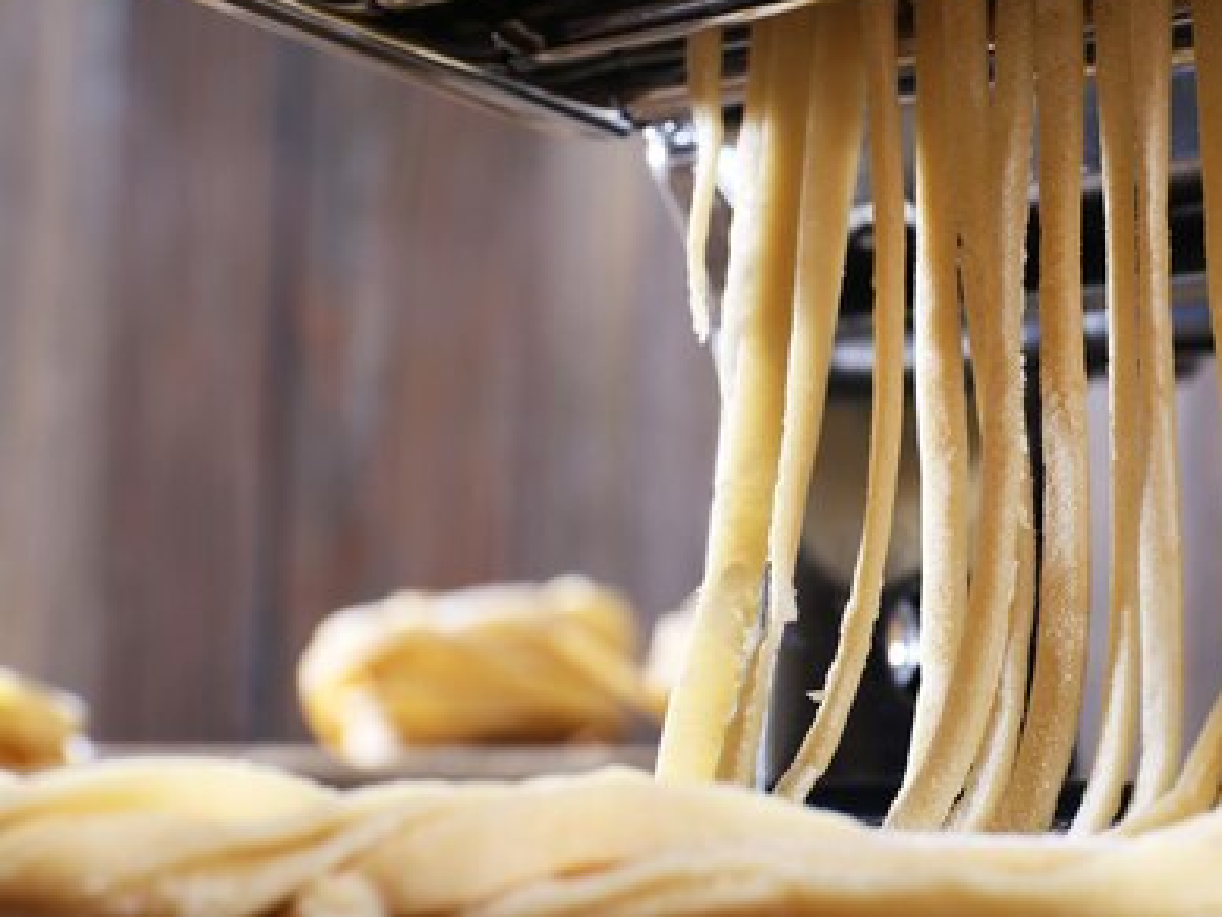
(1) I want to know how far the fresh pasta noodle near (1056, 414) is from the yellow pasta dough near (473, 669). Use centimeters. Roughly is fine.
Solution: 36 cm
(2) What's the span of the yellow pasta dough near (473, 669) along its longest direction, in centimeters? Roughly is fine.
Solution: 7 cm
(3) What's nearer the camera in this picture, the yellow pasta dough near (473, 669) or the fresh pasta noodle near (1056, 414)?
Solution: the fresh pasta noodle
